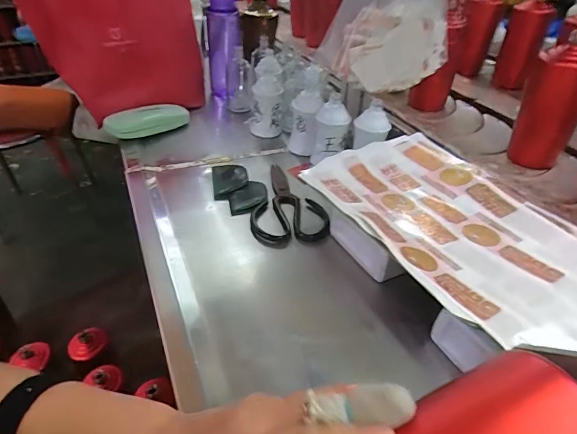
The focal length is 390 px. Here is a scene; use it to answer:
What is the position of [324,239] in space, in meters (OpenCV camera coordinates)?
(0.047, 0.029, 0.515)

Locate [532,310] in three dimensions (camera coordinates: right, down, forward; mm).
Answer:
(222, 85, 358)

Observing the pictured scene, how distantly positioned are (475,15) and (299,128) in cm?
54.4

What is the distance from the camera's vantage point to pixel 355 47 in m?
0.539

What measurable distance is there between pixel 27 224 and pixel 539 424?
177.7 centimetres

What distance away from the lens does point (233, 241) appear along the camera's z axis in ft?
1.721

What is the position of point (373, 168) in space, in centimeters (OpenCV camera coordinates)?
(12.0, -6.9, 55.3)

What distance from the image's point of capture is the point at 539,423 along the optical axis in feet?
0.684

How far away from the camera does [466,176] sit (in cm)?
52.9

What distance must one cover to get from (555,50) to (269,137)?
472mm

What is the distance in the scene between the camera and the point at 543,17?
85.5 centimetres

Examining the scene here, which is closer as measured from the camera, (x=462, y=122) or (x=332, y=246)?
(x=332, y=246)

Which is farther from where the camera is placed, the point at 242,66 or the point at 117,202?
the point at 117,202

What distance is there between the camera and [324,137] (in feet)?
2.077

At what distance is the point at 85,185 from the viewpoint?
171.7 cm

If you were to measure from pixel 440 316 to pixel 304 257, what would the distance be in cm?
18.3

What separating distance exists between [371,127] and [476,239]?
24.9 cm

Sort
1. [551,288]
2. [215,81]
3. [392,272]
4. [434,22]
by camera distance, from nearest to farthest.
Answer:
[551,288]
[392,272]
[434,22]
[215,81]

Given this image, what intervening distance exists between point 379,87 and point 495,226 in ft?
0.877

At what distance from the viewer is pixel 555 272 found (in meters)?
0.398

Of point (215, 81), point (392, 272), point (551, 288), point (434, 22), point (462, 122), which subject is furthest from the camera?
point (215, 81)

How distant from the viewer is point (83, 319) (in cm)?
105.2

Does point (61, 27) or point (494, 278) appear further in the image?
point (61, 27)
